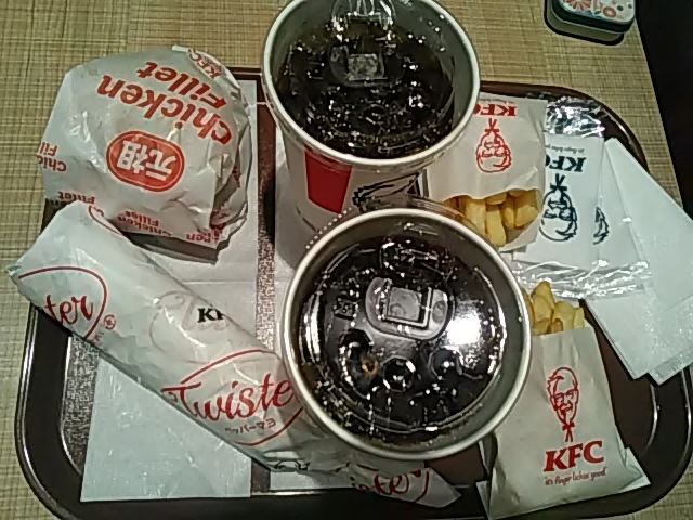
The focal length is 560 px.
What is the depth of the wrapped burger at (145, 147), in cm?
31.5
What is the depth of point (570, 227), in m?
0.36
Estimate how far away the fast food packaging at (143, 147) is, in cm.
31.5
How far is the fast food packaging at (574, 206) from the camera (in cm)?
36.9
